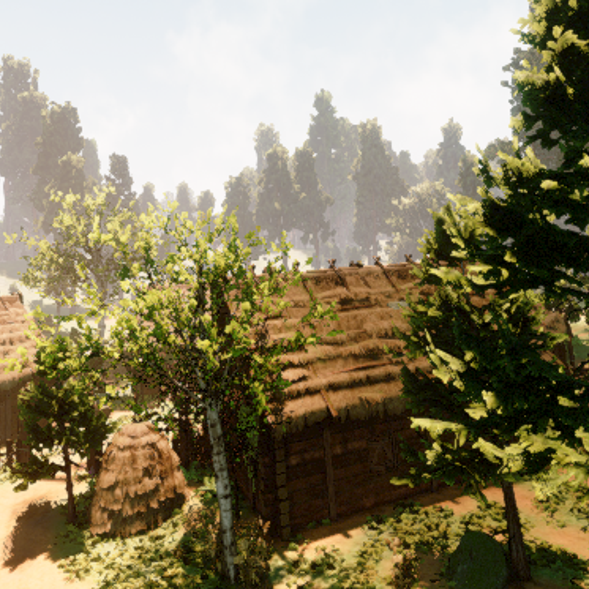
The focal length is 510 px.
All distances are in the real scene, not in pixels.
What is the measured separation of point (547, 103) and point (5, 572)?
756 inches

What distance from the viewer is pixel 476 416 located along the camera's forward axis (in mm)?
7219

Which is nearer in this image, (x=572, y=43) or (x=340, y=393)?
(x=572, y=43)

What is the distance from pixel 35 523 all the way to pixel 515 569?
15.4m

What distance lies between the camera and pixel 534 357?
7608 millimetres

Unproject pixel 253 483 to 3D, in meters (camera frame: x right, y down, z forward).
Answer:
(-1.43, 6.23, 18.48)

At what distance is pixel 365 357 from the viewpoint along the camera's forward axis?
18.9 m

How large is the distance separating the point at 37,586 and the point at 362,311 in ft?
43.8

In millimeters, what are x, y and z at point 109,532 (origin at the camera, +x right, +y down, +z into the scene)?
(-6098, 7611, 17956)

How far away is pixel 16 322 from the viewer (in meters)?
31.4

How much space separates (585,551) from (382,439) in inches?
239

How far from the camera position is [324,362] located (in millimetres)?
18303

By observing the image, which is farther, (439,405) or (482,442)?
(439,405)

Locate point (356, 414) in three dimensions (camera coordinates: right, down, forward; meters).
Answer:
(1.97, 3.73, 17.41)

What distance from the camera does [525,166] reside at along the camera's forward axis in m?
6.68

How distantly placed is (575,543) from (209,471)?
41.2 ft

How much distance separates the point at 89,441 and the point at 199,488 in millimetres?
4384

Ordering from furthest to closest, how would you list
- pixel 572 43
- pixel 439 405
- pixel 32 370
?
pixel 32 370 → pixel 439 405 → pixel 572 43

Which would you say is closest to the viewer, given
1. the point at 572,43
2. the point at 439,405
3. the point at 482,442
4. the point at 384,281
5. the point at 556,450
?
the point at 572,43

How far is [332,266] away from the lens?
2169 cm

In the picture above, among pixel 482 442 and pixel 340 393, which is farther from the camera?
pixel 340 393

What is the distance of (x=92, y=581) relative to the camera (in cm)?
1567

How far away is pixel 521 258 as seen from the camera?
7132 mm
